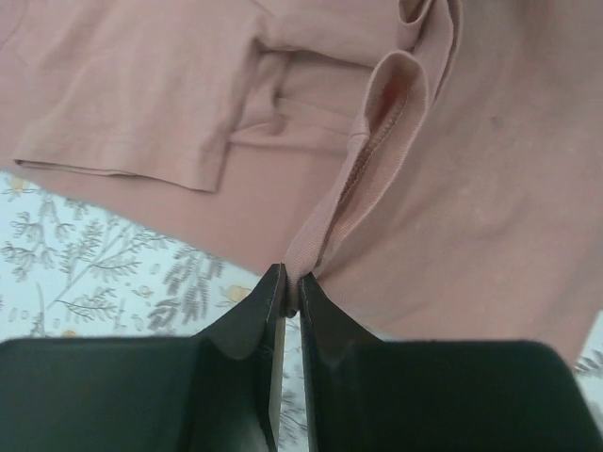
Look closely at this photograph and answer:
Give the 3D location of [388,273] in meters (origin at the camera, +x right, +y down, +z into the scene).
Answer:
(0.050, 0.023, 0.195)

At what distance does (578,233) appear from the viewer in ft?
0.607

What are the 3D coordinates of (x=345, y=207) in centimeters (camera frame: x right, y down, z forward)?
(2.1, -0.9, 15.5)

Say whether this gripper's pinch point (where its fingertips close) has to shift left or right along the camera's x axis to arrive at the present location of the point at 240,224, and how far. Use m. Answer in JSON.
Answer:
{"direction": "left", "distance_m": 0.033}

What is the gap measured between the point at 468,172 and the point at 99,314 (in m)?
0.256

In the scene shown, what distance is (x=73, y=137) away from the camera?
0.269 metres

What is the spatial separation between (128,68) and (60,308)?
0.182 m

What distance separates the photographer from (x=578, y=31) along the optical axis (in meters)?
0.186

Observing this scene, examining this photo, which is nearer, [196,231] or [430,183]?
[430,183]

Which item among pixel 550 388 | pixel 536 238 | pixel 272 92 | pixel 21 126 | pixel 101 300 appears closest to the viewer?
pixel 550 388

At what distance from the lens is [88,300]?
10.32 inches

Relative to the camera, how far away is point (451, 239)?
19.6 centimetres

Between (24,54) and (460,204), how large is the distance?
341 millimetres

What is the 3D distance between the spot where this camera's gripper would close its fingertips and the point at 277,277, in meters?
0.019

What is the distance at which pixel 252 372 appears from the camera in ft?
0.207

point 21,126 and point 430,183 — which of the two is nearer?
point 430,183

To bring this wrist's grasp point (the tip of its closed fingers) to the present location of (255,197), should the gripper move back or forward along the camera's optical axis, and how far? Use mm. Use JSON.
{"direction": "forward", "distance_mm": 85}

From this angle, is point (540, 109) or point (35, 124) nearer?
point (540, 109)

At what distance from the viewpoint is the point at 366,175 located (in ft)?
0.519

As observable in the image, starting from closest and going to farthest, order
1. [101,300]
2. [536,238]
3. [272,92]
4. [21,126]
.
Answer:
1. [536,238]
2. [272,92]
3. [101,300]
4. [21,126]

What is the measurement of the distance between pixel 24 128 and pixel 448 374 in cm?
34.7

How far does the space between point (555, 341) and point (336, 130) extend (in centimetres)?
16.4

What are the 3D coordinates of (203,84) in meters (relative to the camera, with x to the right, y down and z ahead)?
(-0.061, -0.098, 0.248)

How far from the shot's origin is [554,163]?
19.1cm

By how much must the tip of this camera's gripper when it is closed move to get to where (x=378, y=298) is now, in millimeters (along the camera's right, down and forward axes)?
(46, 19, 47)

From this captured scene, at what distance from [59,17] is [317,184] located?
0.247 m

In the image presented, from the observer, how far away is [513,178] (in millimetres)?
195
